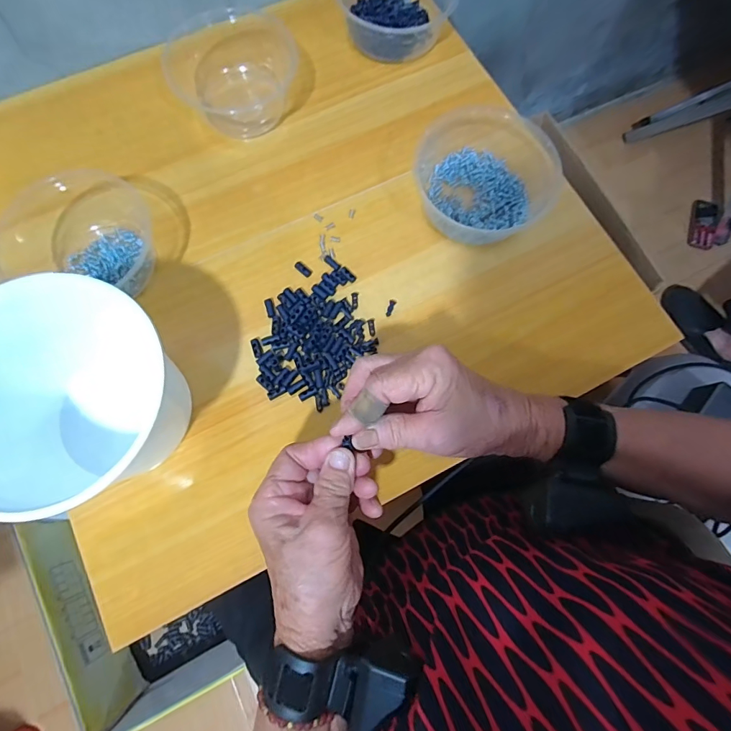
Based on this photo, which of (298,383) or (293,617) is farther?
(298,383)

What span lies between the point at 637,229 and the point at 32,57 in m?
1.25

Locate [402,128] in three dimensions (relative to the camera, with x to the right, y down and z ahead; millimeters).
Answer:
(44, -279, 490)

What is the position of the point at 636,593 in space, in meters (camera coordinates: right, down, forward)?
(0.149, 0.126, 0.230)

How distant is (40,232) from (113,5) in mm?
264

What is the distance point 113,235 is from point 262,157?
18.1 cm

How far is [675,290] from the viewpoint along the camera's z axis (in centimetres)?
99.4

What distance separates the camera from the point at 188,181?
0.46 metres

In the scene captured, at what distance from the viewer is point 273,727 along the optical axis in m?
0.25

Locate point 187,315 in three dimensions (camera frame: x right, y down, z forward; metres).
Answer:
(-0.180, -0.050, 0.420)

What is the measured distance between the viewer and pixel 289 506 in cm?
28.2

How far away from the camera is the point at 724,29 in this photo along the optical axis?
1032 mm

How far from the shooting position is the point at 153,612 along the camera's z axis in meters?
0.35

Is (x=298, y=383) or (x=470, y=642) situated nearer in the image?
(x=470, y=642)

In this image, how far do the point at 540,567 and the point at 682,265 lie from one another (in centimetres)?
107.4

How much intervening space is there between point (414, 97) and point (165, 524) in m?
0.54

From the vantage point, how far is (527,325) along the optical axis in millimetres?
427

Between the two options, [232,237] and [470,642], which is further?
[232,237]

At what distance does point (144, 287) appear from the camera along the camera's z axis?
1.387ft

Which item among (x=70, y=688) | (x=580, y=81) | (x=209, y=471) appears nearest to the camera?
(x=209, y=471)

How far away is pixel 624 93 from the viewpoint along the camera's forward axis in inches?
45.09

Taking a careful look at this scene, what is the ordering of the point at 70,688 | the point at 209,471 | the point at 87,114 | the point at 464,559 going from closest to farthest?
the point at 464,559
the point at 209,471
the point at 87,114
the point at 70,688

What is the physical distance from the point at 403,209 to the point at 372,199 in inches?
1.41
